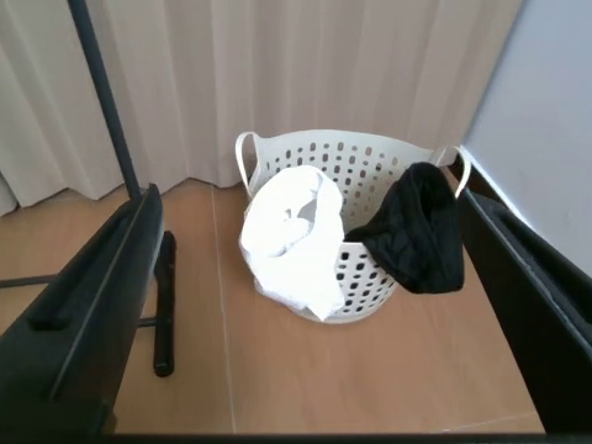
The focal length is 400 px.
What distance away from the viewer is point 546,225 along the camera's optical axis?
1.051m

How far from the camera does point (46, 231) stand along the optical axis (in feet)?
3.637

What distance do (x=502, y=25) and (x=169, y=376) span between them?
1196 millimetres

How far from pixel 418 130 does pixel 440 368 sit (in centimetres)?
72.0

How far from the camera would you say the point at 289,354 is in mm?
896

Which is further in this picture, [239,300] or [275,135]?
[275,135]

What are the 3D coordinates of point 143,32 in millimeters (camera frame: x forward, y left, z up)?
(915, 356, 443)

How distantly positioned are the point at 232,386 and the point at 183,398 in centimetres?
10.3

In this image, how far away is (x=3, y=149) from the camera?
1.000 m

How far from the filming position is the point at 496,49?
111.4 centimetres

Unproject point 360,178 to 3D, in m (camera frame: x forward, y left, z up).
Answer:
(1.038, -0.166, 0.113)

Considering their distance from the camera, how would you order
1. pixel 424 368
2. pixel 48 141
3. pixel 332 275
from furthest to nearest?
pixel 48 141, pixel 424 368, pixel 332 275

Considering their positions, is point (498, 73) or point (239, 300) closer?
point (239, 300)

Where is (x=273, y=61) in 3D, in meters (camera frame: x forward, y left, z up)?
(1.020, 0.059, 0.412)

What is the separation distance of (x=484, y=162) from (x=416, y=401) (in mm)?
782

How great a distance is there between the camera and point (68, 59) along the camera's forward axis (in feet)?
3.044

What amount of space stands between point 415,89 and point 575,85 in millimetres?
381

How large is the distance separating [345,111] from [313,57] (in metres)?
0.203

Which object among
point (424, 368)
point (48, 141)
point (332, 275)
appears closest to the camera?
point (332, 275)

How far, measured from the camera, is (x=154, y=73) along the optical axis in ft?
3.245

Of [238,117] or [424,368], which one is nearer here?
[424,368]

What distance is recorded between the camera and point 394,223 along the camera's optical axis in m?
0.702

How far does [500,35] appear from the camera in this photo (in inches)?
42.68
